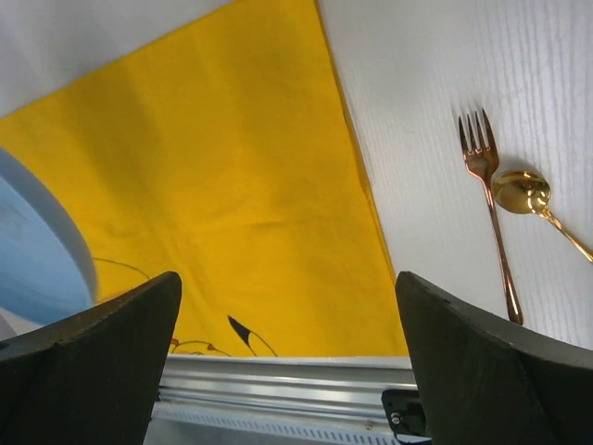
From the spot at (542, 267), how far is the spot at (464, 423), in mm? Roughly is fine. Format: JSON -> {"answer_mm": 271}
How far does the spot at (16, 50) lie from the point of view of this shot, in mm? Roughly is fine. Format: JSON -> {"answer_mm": 388}
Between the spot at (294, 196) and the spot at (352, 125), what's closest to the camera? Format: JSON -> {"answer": "spot at (352, 125)"}
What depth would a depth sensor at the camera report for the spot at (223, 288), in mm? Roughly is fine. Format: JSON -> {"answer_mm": 450}
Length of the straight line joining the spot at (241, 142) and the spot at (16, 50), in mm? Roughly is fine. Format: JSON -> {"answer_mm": 276}
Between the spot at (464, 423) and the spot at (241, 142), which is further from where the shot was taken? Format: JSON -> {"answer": "spot at (241, 142)"}
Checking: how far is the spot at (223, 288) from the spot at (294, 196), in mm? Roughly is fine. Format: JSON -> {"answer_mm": 168}
